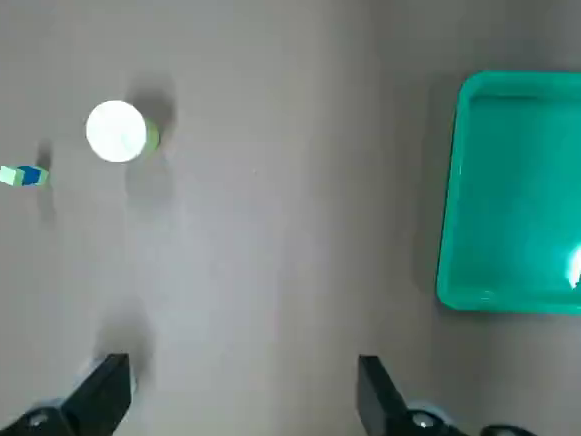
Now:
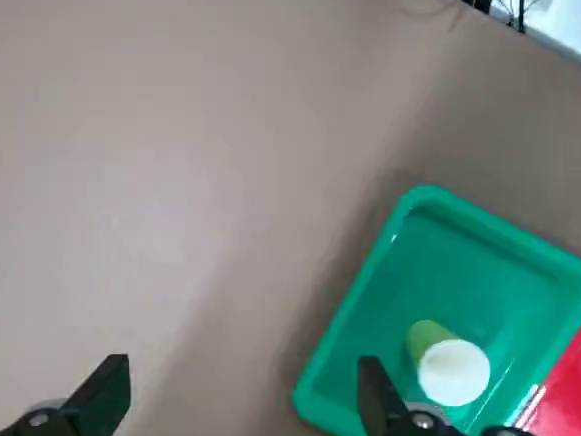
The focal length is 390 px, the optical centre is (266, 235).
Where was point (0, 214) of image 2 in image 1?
[137, 253]
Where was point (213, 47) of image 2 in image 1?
[254, 42]
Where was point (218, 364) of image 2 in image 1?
[361, 299]
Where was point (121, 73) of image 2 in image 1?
[188, 96]
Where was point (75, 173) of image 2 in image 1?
[183, 193]
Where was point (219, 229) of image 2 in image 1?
[318, 187]
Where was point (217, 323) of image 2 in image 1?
[347, 265]
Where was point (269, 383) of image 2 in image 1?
[409, 297]
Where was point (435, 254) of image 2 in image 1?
[504, 130]
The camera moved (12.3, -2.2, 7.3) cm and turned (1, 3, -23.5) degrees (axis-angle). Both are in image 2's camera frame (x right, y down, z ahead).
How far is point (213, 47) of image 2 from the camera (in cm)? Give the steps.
Same point in image 1: (254, 42)
Lens distortion: small
With the camera's turn undone = (254, 42) rotated by (-1, -3, 23.5) degrees = (310, 58)
Parallax in x = 310 − 213 = 97 px
Pixels from centre = 310 − 266 = 44 px
Depth = (focal length × move right − pixels from centre × move ahead) ÷ parallax = (390 × 12.3 − 44 × 7.3) ÷ 97 = (4797 − 321.2) ÷ 97 = 4475.8 ÷ 97 = 46.1 cm
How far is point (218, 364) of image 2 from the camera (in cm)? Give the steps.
Same point in image 1: (361, 299)
Lens distortion: small
With the camera's turn undone = (361, 299) rotated by (-1, -3, 23.5) degrees = (306, 334)
Parallax in x = 306 − 218 = 88 px
Pixels from centre = 306 − 266 = 40 px
Depth = (focal length × move right − pixels from centre × move ahead) ÷ parallax = (390 × 12.3 − 40 × 7.3) ÷ 88 = (4797 − 292) ÷ 88 = 4505 ÷ 88 = 51.2 cm
